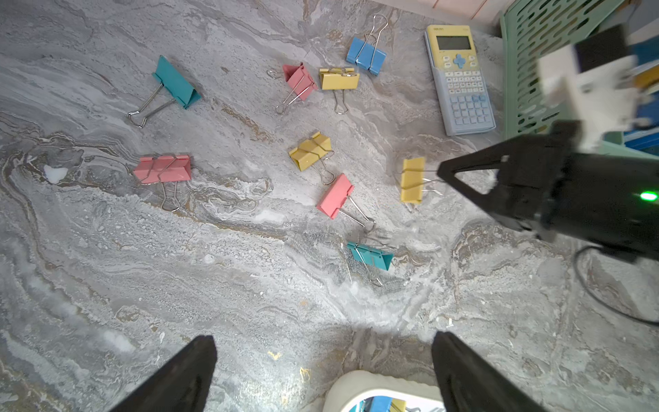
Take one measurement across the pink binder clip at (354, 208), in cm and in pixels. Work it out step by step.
Actual size ≈ 7.9 cm
Opposite edges: (328, 189), (375, 224)
Apparent size = √((375 − 328)² + (224 − 189)²) = 59 px
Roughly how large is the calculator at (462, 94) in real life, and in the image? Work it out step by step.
Actual size ≈ 16.1 cm
Opposite edges: (447, 25), (471, 133)
Apparent size = √((471 − 447)² + (133 − 25)²) = 111 px
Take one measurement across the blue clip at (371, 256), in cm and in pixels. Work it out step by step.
Actual size ≈ 5.0 cm
Opposite edges: (350, 250), (390, 262)
Apparent size = √((390 − 350)² + (262 − 250)²) = 42 px
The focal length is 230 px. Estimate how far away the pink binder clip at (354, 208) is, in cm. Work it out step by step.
Distance = focal length × actual size / apparent size = 230 × 7.9 / 59 = 30.8 cm
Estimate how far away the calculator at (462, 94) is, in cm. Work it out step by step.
Distance = focal length × actual size / apparent size = 230 × 16.1 / 111 = 33.4 cm
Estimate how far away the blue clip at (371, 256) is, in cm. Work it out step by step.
Distance = focal length × actual size / apparent size = 230 × 5.0 / 42 = 27.4 cm
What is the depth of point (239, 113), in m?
0.291
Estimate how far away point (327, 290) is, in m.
0.285
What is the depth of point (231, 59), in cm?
29.8
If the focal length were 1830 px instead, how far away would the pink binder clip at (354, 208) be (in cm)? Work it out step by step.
Distance = focal length × actual size / apparent size = 1830 × 7.9 / 59 = 245.0 cm
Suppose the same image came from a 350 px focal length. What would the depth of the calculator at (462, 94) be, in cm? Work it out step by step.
Distance = focal length × actual size / apparent size = 350 × 16.1 / 111 = 50.8 cm
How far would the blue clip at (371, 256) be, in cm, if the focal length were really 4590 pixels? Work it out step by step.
Distance = focal length × actual size / apparent size = 4590 × 5.0 / 42 = 546.4 cm
